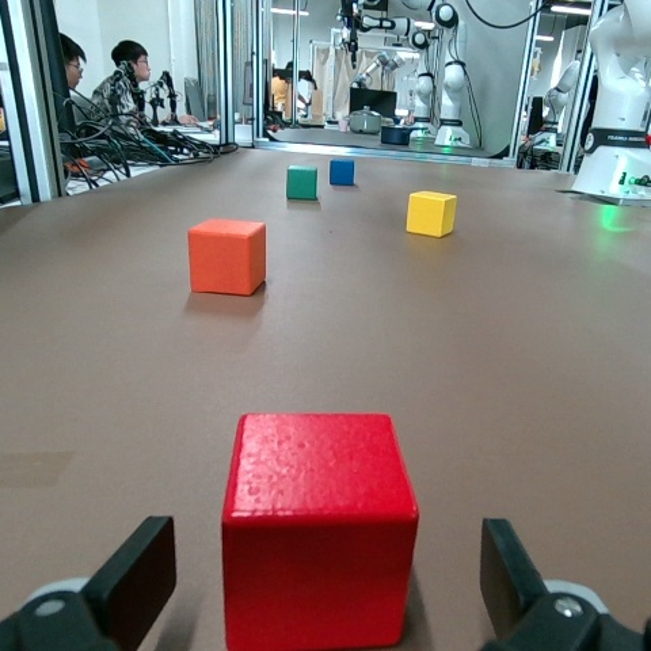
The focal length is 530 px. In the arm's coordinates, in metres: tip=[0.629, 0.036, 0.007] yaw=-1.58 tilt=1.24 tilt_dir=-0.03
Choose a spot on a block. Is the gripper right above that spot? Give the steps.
Block: at (320, 509)
Spot straight below the gripper: (329, 530)
Offset right in the picture ≈ -0.002 m
Offset up in the picture ≈ -0.024 m (measured parallel to the ground, though from here the point appears above the landing spot)
Picture right, in the arm's axes = (cos(yaw), sin(yaw)) = (cos(-1.58), sin(-1.58)) = (-0.009, -1.000)
Picture up, in the arm's axes = (-sin(yaw), cos(yaw)) = (1.000, -0.009)
Move = offset right · picture right + offset up · picture up = -0.002 · (-0.009, -1.000) + (-0.024) · (1.000, -0.009) = (-0.024, 0.002) m
Target = tip + move = (0.629, 0.036) + (-0.024, 0.002) = (0.605, 0.038) m
Length of the move = √((-0.024)² + 0.002²) = 0.024 m
Lined up (within 0.02 m)? 0.024 ≥ 0.02, so no
